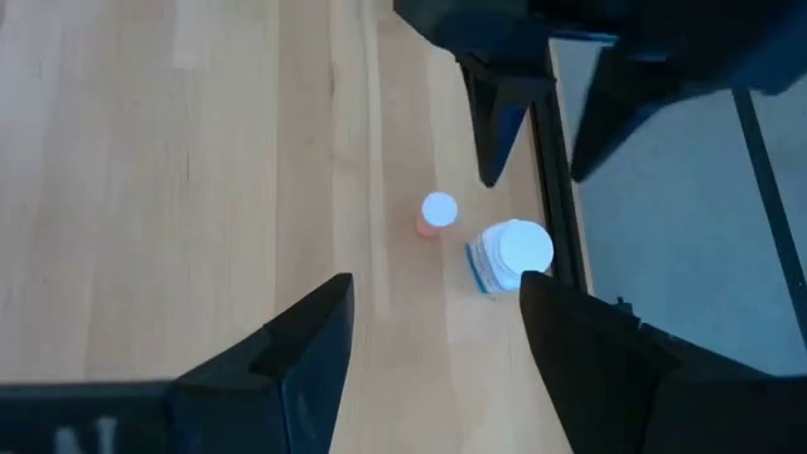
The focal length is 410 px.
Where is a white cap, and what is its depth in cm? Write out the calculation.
Position in the image: (438, 208)
Edges: (421, 209), (457, 209)
Size in pixels = 457 - 421 = 36 px
Actual size ≈ 2.6 cm
Depth = focal length × actual size / size in pixels = 410 × 2.6 / 36 = 29.6 cm
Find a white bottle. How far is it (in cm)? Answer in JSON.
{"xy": [511, 250], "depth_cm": 28.0}
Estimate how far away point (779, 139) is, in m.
1.442
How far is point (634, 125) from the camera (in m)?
0.217
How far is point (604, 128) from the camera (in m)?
0.227
